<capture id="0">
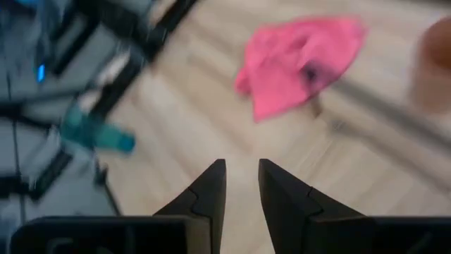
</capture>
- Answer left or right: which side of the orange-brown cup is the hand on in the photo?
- left
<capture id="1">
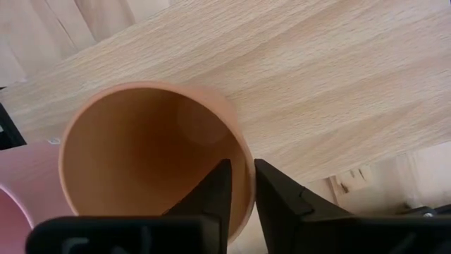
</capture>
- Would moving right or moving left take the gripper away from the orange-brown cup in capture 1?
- right
